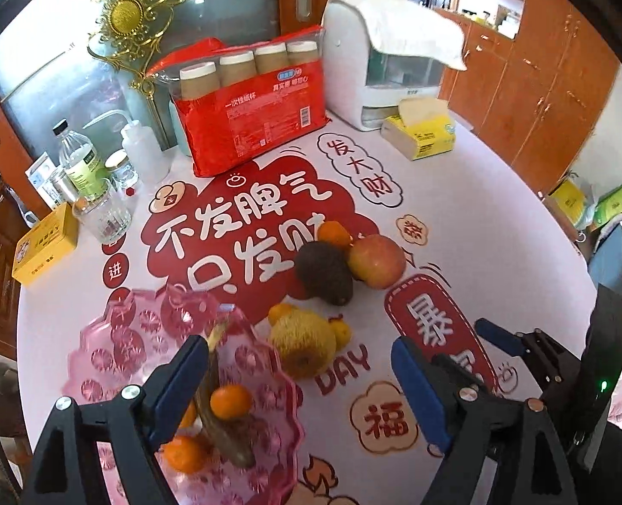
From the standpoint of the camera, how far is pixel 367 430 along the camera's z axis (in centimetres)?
23.7

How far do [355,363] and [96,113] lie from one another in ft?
2.12

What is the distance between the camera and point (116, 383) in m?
0.22

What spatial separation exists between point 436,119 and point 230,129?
0.40 meters

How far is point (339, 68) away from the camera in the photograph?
424 mm

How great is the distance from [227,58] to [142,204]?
29.1 centimetres

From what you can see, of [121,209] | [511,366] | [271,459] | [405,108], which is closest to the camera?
[271,459]

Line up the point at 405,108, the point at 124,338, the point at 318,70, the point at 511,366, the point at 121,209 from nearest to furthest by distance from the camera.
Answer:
1. the point at 124,338
2. the point at 511,366
3. the point at 121,209
4. the point at 318,70
5. the point at 405,108

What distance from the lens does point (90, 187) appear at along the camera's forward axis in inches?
13.85

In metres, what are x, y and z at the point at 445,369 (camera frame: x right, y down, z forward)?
(0.106, 0.088, 0.172)

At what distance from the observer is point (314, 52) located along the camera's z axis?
380 mm

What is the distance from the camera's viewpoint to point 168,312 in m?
0.25

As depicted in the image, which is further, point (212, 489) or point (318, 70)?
point (318, 70)

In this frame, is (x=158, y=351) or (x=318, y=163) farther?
(x=318, y=163)

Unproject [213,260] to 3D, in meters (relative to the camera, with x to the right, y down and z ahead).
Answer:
(-0.133, 0.011, 0.345)

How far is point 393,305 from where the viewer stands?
1.045ft

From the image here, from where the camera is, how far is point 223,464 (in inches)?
8.07

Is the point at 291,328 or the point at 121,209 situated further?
the point at 121,209

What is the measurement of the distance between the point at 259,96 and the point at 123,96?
30.7 cm

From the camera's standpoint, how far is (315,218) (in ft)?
1.27

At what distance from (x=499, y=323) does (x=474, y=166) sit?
0.36 meters

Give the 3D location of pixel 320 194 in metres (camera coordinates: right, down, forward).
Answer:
(0.015, -0.092, 0.413)

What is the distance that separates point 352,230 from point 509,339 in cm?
25.5
